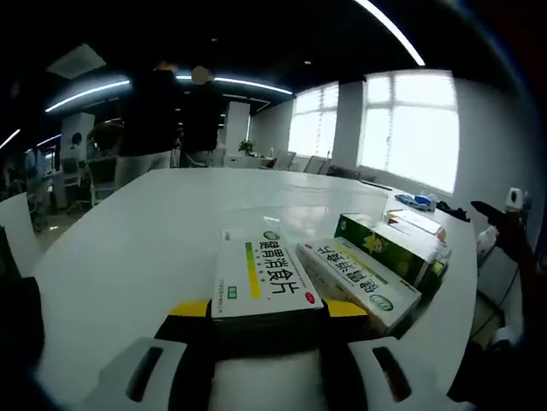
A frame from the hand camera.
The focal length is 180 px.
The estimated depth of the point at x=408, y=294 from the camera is 10.4 cm.
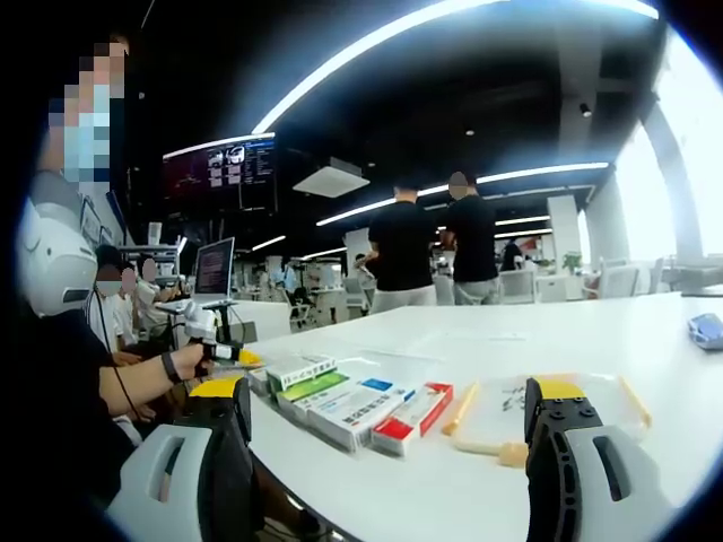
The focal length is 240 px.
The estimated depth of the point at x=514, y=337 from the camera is 58.1 cm.
